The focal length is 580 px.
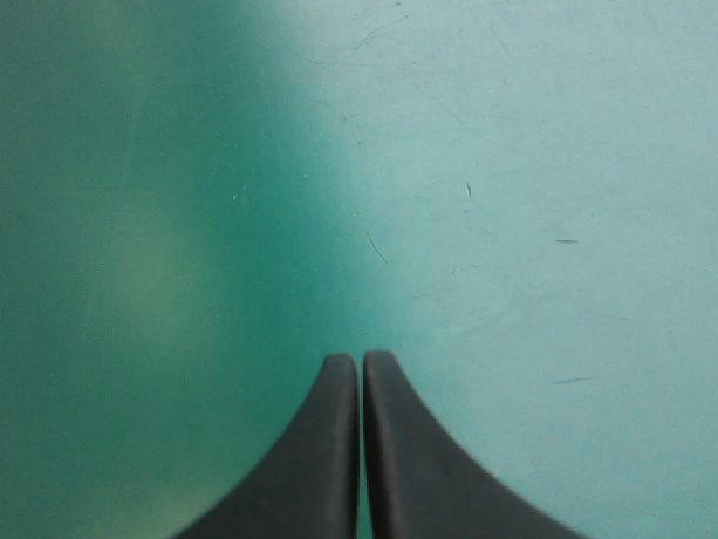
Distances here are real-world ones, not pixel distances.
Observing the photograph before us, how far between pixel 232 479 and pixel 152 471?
3.5 centimetres

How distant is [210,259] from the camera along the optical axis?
28.5cm

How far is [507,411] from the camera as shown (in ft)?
0.77

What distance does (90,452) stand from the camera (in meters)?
0.25

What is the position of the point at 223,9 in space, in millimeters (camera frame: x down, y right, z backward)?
(-167, -87, -366)

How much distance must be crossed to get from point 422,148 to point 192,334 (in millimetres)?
146

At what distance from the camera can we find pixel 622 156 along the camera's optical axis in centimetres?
27.7

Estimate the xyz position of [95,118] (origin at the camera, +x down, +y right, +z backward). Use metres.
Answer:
(-0.089, -0.156, -0.340)

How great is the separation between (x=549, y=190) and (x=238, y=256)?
0.15m

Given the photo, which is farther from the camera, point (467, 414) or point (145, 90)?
point (145, 90)

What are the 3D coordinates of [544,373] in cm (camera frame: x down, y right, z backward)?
(4.2, 7.5, -23.9)

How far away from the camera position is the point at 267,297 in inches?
10.70

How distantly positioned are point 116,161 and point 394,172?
6.20 inches

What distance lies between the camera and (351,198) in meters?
0.29

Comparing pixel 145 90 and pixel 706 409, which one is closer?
pixel 706 409

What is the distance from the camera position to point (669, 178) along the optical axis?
26.8 centimetres

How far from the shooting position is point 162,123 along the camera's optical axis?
33.0 cm

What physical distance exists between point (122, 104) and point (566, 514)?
31.2 centimetres

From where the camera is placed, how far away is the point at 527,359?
0.24 metres
